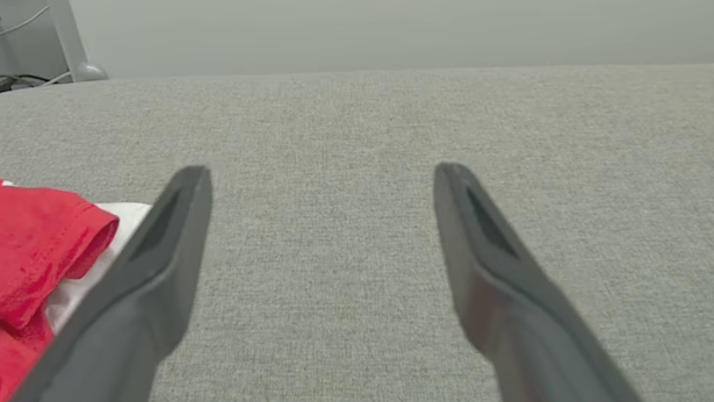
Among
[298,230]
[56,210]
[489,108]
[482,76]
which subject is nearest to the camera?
[56,210]

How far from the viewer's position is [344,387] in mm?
242

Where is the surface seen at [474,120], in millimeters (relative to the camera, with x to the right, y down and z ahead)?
(78, -55, 387)

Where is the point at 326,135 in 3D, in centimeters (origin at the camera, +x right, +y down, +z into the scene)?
(-2.0, -4.4, 37.3)

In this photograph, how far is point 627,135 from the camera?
1.229 feet

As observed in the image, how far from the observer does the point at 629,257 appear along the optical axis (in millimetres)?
293

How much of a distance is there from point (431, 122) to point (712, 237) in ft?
0.550

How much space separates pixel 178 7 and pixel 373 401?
560 millimetres

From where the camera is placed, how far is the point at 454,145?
1.188 ft

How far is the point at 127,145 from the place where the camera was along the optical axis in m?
0.366

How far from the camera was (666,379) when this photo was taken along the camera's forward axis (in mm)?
248

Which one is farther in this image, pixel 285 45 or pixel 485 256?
pixel 285 45

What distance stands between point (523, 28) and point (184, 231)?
0.659 metres

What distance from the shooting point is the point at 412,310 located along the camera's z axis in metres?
0.269

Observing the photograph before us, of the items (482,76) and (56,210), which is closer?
(56,210)

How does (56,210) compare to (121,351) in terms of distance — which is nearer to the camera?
(121,351)

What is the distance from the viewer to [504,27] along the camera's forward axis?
0.668 meters

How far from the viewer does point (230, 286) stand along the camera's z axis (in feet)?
0.909

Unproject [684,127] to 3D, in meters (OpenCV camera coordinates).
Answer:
(0.211, -0.049, 0.383)

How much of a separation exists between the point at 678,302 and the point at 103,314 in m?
0.272

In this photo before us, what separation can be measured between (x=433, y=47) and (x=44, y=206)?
0.533 m

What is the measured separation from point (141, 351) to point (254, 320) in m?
0.195

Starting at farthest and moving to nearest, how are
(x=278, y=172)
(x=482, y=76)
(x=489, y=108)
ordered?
(x=482, y=76) → (x=489, y=108) → (x=278, y=172)
